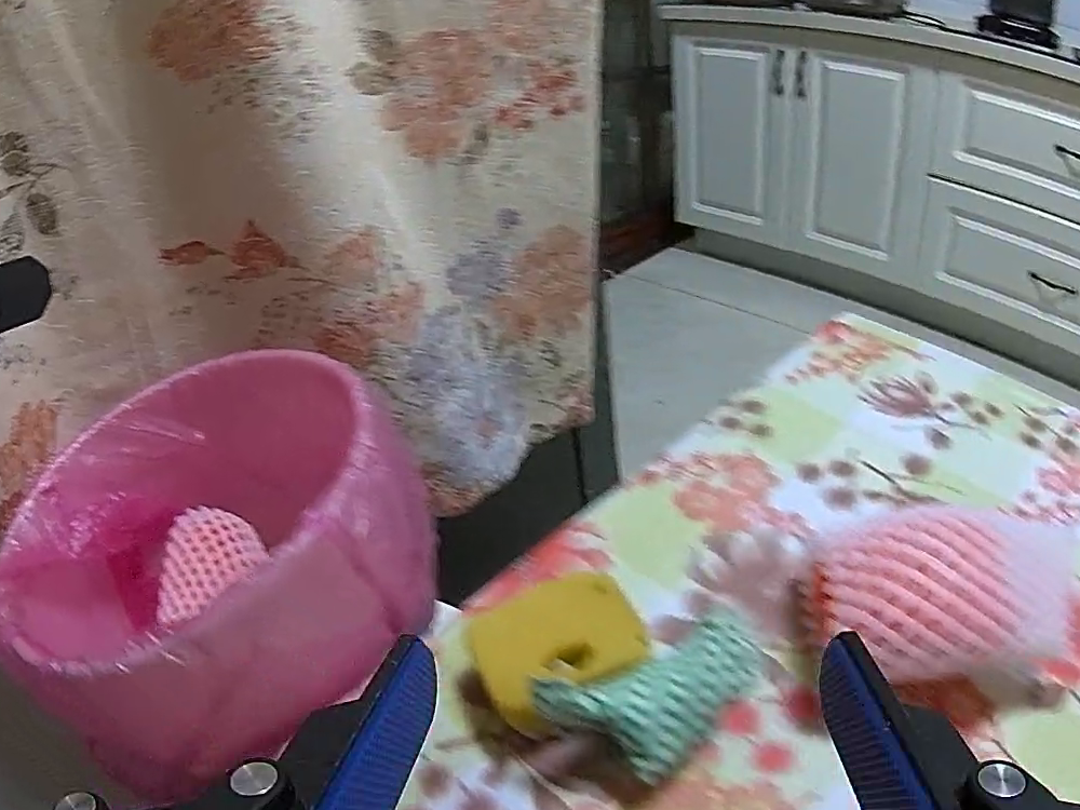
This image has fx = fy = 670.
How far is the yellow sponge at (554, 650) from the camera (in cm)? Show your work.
Real size ≈ 6.7 cm
Edge pixels: (486, 687), (633, 608)
Size in pixels = √((633 − 486)² + (687 − 608)²) = 167 px
Depth = focal length × real size / size in pixels = 670 × 6.7 / 167 = 26.9 cm
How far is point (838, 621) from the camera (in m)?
0.24
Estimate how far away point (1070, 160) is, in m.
1.11
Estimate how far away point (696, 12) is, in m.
1.48
